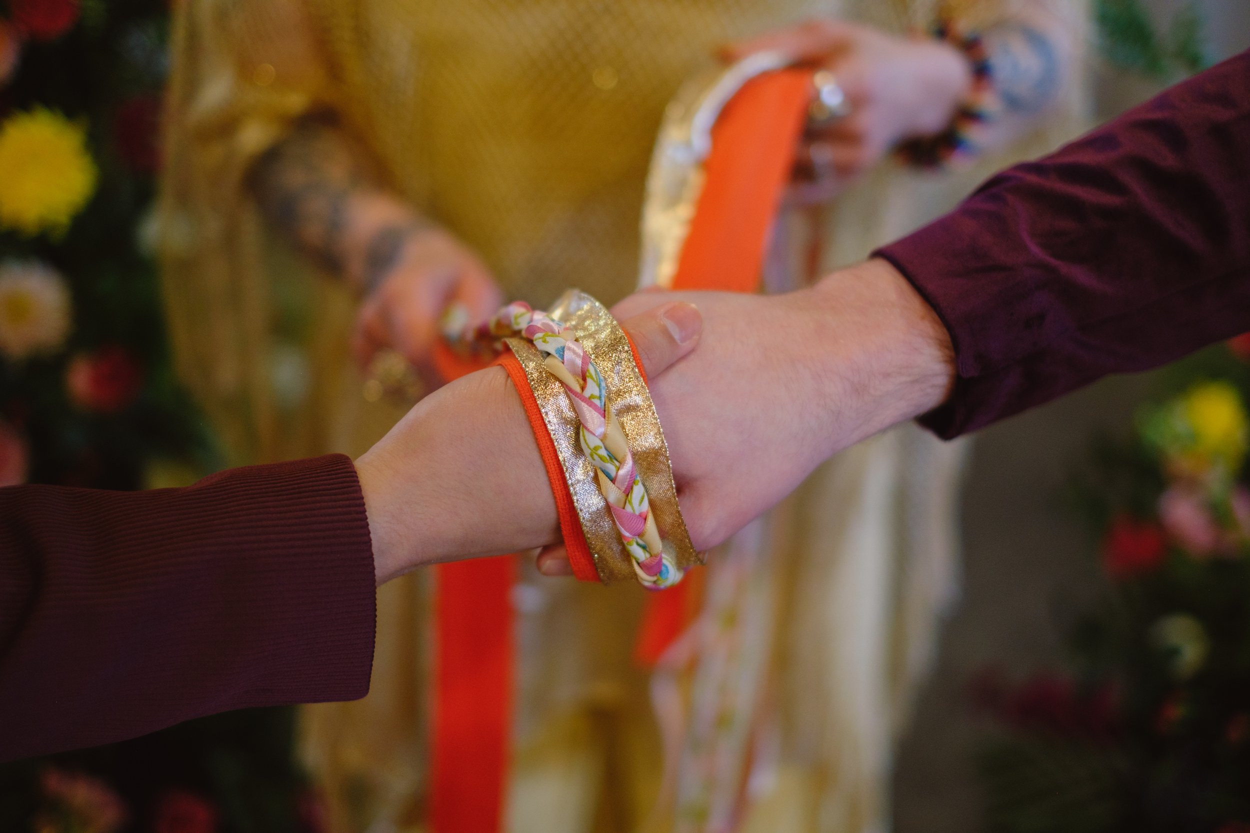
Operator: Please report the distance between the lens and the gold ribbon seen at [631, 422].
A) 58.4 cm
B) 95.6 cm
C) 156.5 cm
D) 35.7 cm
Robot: D
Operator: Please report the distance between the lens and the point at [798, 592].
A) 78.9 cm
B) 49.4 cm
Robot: A
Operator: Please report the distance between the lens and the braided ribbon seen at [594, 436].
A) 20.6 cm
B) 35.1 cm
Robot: B
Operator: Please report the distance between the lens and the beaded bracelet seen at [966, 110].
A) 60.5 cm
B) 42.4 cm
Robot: A
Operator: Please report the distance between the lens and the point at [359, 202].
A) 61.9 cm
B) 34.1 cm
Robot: A
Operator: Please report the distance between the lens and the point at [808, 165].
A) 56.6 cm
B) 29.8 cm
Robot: A
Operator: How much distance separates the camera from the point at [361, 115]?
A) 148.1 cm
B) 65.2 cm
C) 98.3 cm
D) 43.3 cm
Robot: B
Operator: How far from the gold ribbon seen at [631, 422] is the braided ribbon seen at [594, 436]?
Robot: 1.4 cm.
